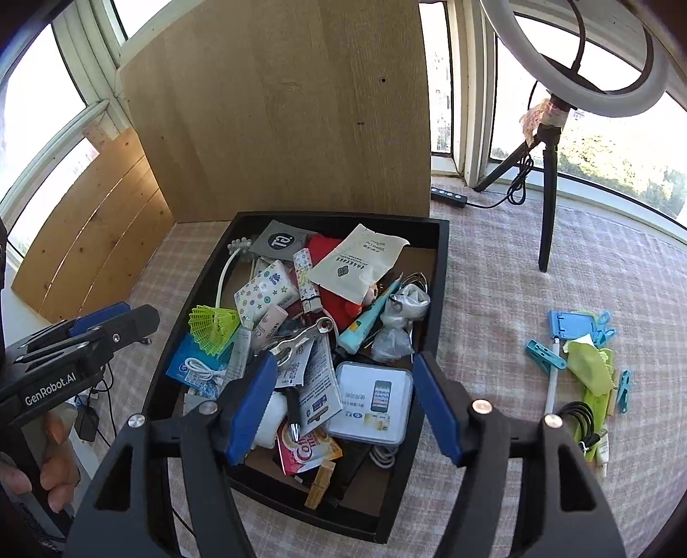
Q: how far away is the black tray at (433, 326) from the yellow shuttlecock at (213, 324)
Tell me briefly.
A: Close to 23.5 centimeters.
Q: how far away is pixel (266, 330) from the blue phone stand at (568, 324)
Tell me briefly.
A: Close to 35.5 centimeters.
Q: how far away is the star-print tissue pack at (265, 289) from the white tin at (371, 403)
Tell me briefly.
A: Close to 16.7 centimeters.
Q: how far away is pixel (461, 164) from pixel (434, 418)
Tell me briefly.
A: Close to 42.2 centimeters.
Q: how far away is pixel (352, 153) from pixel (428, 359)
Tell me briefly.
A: Close to 28.8 centimeters.
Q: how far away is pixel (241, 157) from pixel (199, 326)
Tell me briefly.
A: Close to 26.1 centimeters.
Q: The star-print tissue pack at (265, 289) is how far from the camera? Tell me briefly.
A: 28.7 centimeters from the camera.
